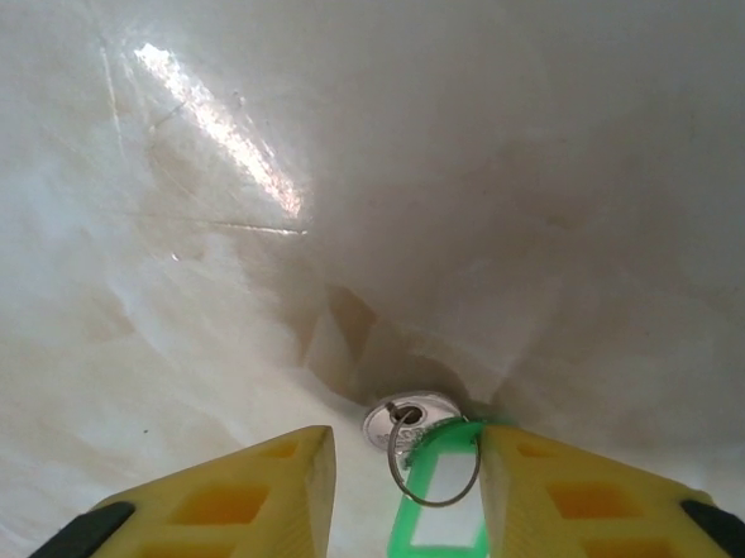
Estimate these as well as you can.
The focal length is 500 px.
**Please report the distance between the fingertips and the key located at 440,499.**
1.9 centimeters

